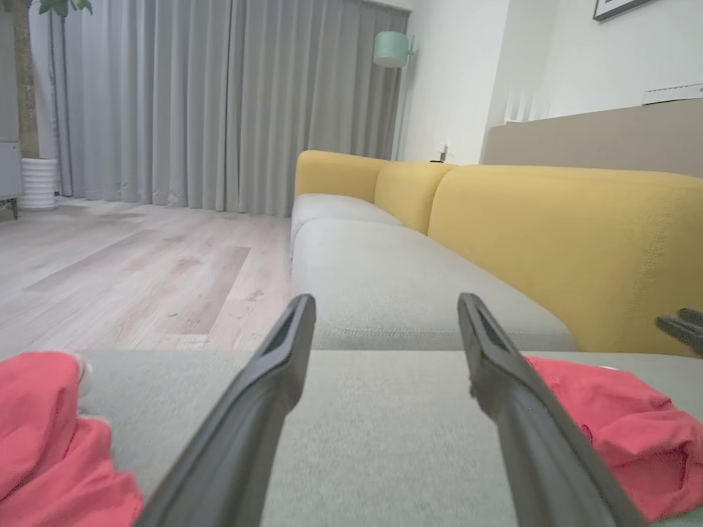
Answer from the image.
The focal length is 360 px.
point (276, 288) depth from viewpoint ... 1.72 m
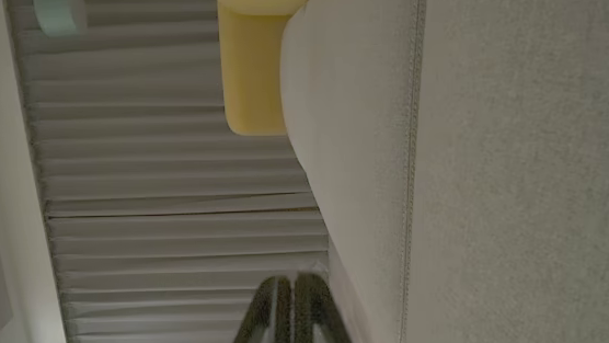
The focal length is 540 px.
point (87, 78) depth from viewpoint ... 3.69 m
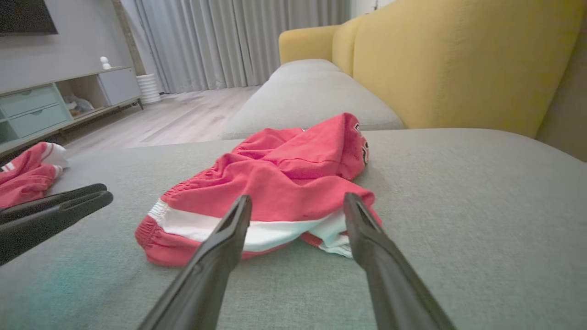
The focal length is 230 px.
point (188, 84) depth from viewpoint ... 3.59 m
